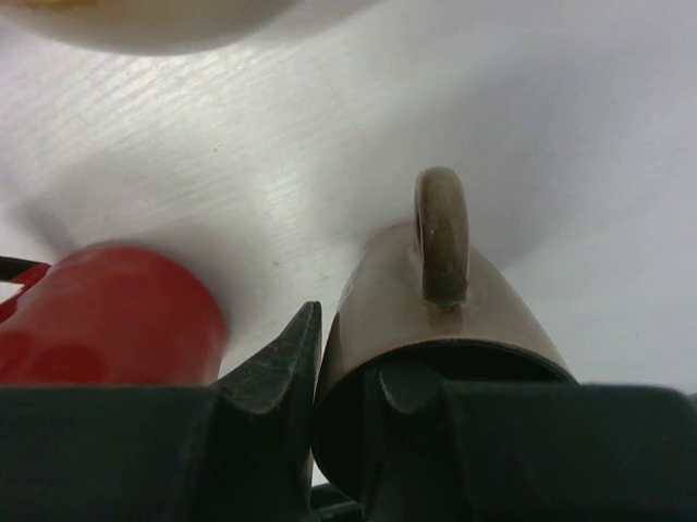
distance camera to the spot at x=193, y=58	140 millimetres
deeper of the spot at x=352, y=346 and the spot at x=601, y=139	the spot at x=601, y=139
farther target (the spot at x=301, y=206, the spot at x=284, y=485)	the spot at x=301, y=206
distance between the spot at x=301, y=206 and the spot at x=608, y=323	143 millimetres
the spot at x=608, y=323 range from camera	187 millimetres
dist the spot at x=193, y=58 to the spot at x=601, y=139	142 millimetres
camera range to the spot at x=682, y=310	182 millimetres
